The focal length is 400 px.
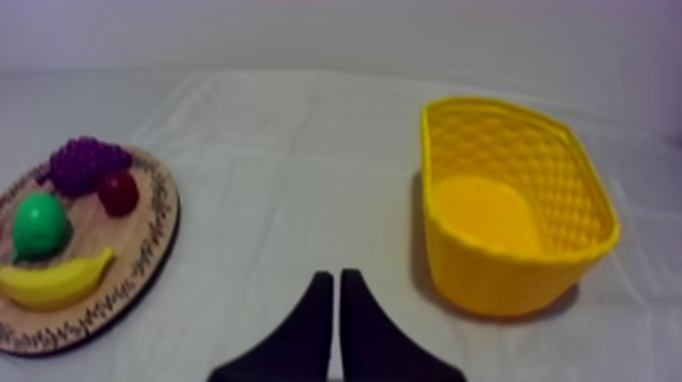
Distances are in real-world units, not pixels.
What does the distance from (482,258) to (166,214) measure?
1.004 ft

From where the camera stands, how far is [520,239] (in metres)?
0.40

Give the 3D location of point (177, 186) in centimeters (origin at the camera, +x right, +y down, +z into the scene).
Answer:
(-20.3, -0.7, 42.7)

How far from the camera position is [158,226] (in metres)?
0.37

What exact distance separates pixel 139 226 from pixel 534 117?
444mm

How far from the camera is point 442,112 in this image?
40.2cm

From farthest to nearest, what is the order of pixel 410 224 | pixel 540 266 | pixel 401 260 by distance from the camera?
pixel 410 224 > pixel 401 260 > pixel 540 266

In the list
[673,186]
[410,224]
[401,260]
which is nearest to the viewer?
[401,260]

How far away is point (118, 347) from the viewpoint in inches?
10.89

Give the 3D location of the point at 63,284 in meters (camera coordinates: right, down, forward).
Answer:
(-0.261, 0.083, 0.279)

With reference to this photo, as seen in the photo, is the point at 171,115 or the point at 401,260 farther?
the point at 171,115

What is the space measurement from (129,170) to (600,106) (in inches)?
29.57

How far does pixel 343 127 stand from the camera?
1.730ft

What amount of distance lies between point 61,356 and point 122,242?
5.40 inches

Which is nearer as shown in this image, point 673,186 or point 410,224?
point 410,224

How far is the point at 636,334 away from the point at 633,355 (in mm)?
26

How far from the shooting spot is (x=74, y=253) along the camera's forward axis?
340mm

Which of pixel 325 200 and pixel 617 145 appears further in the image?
pixel 617 145

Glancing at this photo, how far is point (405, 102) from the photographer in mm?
590

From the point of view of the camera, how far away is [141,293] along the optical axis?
320 millimetres

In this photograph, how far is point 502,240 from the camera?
39.8cm

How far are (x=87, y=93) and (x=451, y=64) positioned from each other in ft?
2.11

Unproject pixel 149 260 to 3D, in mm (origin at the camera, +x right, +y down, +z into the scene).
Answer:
(-191, 64, 333)
